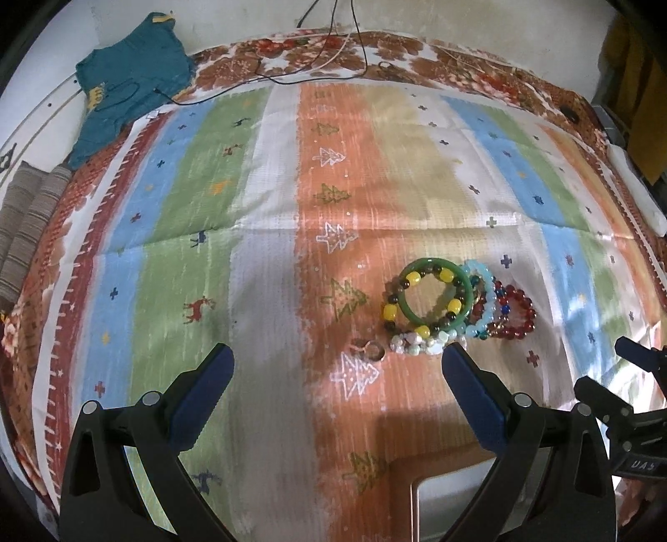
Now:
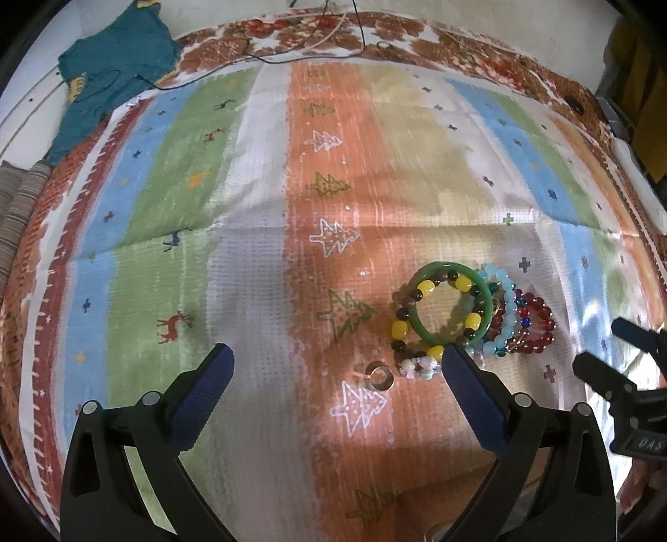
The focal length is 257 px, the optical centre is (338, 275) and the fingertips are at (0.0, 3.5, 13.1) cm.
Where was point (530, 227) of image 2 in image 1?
[512, 229]
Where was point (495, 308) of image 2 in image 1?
[476, 297]
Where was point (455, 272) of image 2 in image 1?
[439, 266]
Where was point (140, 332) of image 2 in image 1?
[167, 314]
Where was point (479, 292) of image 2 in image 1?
[461, 283]
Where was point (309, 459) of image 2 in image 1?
[311, 418]
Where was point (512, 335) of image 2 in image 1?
[492, 320]
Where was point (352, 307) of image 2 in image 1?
[350, 294]
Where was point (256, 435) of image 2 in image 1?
[266, 396]
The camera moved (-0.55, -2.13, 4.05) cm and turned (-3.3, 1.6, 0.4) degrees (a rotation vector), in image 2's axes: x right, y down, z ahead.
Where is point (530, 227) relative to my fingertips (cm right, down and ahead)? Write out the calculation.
Same point in image 1: (512, 229)
Lens distortion: too large to triangulate
Depth by eye ≈ 23.1 cm
Right of the camera ≈ 22.1 cm
Down from the camera ≈ -5.4 cm
Offset = (right, down, depth) - fingertips = (22.1, -5.4, 23.1) - (0.0, 3.5, 13.1) = (22.1, -8.9, 10.0) cm
Would closing now pinch that exact spot? no
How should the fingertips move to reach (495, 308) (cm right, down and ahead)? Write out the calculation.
Same point in image 1: (476, 297)
Lens distortion: too large to triangulate
Depth by eye ≈ 18.8 cm
Right of the camera ≈ 13.5 cm
Down from the camera ≈ 2.9 cm
Offset = (right, down, depth) - fingertips = (13.5, 2.9, 18.8) - (0.0, 3.5, 13.1) = (13.5, -0.6, 5.7) cm
Would closing now pinch that exact spot? no
